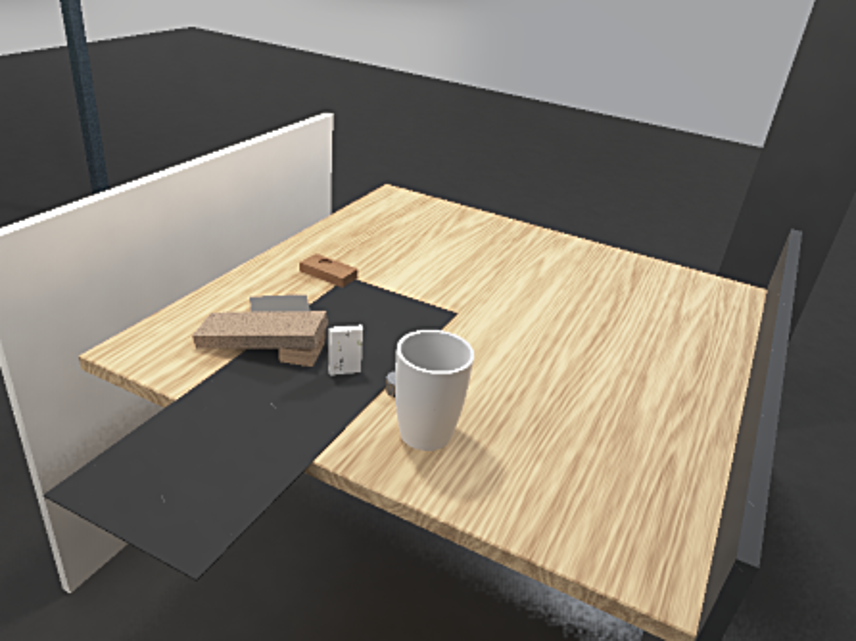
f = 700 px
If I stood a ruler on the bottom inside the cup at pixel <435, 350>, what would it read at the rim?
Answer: 13.3cm.
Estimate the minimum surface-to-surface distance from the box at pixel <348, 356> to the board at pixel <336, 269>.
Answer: 25.0cm.
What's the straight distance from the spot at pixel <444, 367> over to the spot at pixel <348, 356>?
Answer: 16.4cm.
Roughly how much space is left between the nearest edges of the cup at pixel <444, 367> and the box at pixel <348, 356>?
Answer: 11.2cm.
